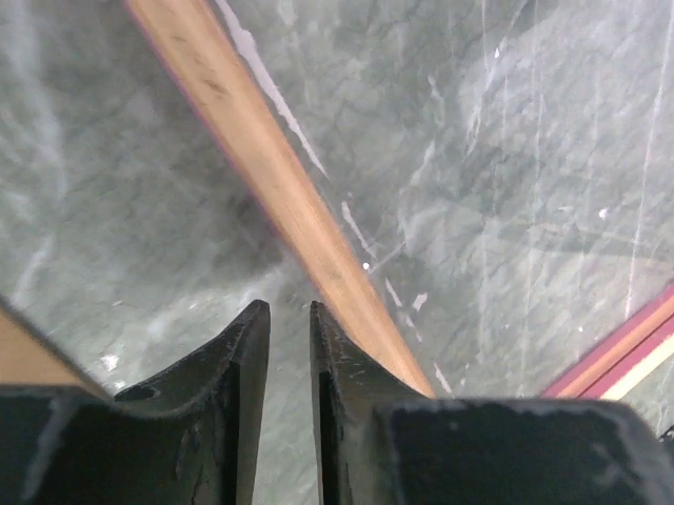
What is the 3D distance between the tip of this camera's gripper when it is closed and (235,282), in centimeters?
2.8

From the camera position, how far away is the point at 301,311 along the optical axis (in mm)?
181

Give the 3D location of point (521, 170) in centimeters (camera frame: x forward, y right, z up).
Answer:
(20.7, 8.1, 3.6)

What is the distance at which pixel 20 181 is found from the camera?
4.93 inches

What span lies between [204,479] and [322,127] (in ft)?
0.404

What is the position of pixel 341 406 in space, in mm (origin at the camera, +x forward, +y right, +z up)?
(67, 1, -23)

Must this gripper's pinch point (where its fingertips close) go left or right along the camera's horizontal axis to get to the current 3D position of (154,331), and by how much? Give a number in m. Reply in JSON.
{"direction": "left", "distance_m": 0.049}

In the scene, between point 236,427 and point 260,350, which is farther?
point 260,350

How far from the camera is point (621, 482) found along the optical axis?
0.031m

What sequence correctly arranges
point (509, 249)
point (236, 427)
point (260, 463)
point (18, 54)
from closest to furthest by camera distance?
point (236, 427) → point (18, 54) → point (260, 463) → point (509, 249)

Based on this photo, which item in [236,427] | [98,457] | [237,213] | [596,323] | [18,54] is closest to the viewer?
[98,457]

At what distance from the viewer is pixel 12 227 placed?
0.420 ft

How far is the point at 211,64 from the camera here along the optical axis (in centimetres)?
11.3

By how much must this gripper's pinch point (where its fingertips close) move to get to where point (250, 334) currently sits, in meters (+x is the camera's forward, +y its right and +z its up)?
(-0.036, -0.006, -0.002)

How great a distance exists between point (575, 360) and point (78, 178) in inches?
10.76

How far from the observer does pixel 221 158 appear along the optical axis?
148 millimetres

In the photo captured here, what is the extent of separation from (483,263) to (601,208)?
0.244 ft

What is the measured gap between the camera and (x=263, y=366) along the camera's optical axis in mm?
154

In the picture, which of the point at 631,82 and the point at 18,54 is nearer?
the point at 18,54

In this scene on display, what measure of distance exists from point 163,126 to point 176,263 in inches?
1.80

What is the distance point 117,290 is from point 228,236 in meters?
0.041

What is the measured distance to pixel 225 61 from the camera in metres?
0.114

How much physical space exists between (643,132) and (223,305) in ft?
0.715

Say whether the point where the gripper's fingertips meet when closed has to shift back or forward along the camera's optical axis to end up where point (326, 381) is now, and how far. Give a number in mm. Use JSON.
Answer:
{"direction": "back", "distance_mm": 64}

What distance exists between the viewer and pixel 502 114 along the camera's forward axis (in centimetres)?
19.2

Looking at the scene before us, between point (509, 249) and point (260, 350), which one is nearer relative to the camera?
point (260, 350)

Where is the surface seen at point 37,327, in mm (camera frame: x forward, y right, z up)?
(140, -97, -24)
